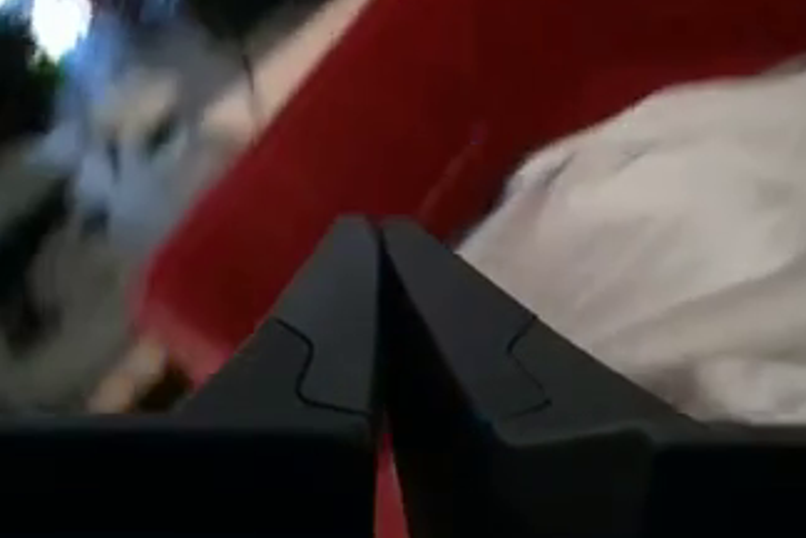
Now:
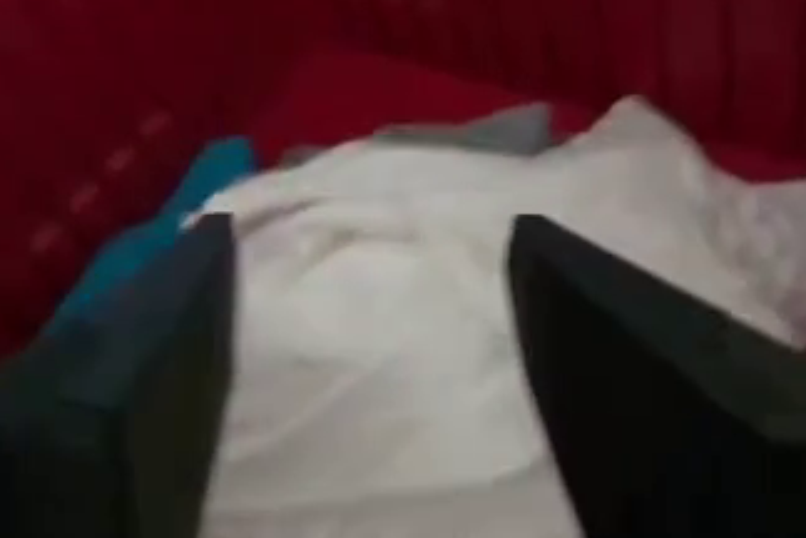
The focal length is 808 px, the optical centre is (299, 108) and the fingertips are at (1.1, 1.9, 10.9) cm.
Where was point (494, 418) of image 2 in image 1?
[772, 239]
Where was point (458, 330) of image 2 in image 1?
[734, 188]
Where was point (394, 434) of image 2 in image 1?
[691, 265]
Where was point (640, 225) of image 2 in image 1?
out of view
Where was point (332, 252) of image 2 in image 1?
[626, 164]
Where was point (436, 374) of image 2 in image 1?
[718, 220]
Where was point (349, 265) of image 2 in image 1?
[641, 167]
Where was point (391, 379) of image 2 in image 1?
[682, 230]
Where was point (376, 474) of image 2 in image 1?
[686, 289]
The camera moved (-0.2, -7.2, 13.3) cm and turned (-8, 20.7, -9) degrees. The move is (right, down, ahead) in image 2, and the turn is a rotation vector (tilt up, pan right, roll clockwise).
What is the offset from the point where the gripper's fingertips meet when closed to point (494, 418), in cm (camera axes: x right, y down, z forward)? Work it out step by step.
Same point in image 1: (772, 239)
Lens distortion: small
Without the rotation = (772, 239) rotated by (8, -20.7, 9) degrees = (419, 157)
Parallax in y = 157 - 418 = -261 px
Pixels from centre = 157 - 108 = 49 px
Depth = (focal length × move down - pixels from centre × move ahead) / parallax = (808 × (-7.2) - 49 × 13.3) / (-261) = (-5817.6 - 651.7) / (-261) = -6469.3 / (-261) = 24.8 cm
Right of the camera = (x - centre x) × depth / focal length = (494 - 299) × 24.8 / 808 = 6.0 cm
Down from the camera = (y - centre y) × depth / focal length = (418 - 108) × 24.8 / 808 = 9.5 cm
Offset = (right, down, depth) - fingertips = (6.0, 9.5, 24.8) - (1.1, 1.9, 10.9) = (4.9, 7.6, 13.9) cm
Is that point where the fingertips would close? no
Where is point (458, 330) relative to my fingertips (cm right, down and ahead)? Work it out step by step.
Same point in image 1: (734, 188)
Lens distortion: small
Without the rotation = (734, 188) rotated by (8, -20.7, 9) degrees = (399, 109)
Parallax in y = 109 - 330 = -221 px
Pixels from centre = 109 - 108 = 1 px
Depth = (focal length × move down - pixels from centre × move ahead) / parallax = (808 × (-7.2) - 1 × 13.3) / (-221) = (-5817.6 - 13.3) / (-221) = -5830.9 / (-221) = 26.4 cm
Right of the camera = (x - centre x) × depth / focal length = (458 - 299) × 26.4 / 808 = 5.2 cm
Down from the camera = (y - centre y) × depth / focal length = (330 - 108) × 26.4 / 808 = 7.3 cm
Offset = (right, down, depth) - fingertips = (5.2, 7.3, 26.4) - (1.1, 1.9, 10.9) = (4.1, 5.4, 15.5) cm
Is that point where the fingertips would close? no
